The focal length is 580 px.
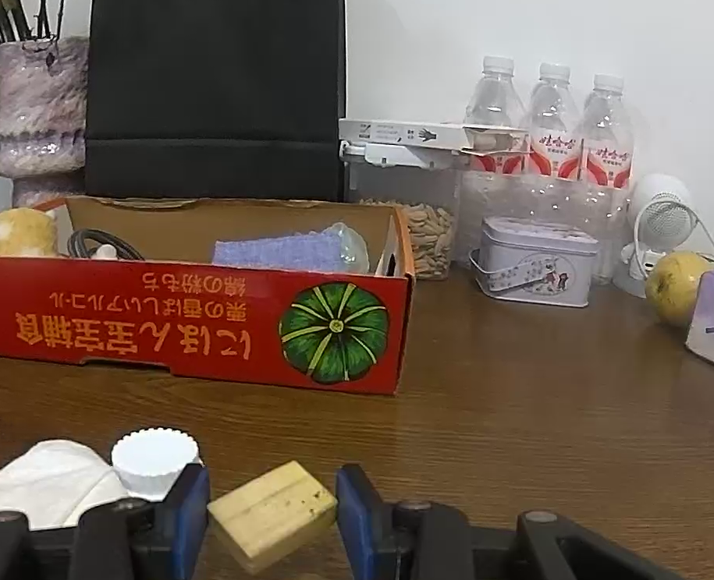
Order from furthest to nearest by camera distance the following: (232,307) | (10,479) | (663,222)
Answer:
(663,222) → (232,307) → (10,479)

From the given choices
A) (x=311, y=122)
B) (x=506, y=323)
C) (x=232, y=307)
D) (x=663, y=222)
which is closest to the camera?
(x=232, y=307)

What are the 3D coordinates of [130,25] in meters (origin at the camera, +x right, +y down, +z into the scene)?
(-0.210, -0.264, 0.493)

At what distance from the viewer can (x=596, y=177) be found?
1.848ft

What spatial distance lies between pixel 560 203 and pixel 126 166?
440mm

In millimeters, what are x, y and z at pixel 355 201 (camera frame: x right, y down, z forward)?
(-1, -83, 544)

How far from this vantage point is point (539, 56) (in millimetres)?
581

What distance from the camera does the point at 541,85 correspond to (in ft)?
1.892

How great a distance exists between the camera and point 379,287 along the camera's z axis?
304 mm

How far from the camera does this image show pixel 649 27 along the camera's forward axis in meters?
0.555

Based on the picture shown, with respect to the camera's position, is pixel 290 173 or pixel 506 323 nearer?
pixel 506 323

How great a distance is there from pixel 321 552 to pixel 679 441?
22.5 centimetres

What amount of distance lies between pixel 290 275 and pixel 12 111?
413 millimetres

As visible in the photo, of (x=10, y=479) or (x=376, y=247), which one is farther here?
(x=376, y=247)

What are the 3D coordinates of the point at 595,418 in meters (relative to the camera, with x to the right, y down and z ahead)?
(0.143, 0.072, 0.318)

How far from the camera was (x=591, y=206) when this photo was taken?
0.574 meters

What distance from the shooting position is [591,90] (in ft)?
1.911

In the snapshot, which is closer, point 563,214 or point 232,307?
point 232,307

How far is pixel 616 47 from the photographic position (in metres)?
0.567

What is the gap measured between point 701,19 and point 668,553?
2.014 feet

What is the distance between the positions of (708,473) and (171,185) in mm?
498

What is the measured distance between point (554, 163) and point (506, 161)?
5.3cm

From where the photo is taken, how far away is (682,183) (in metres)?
0.559
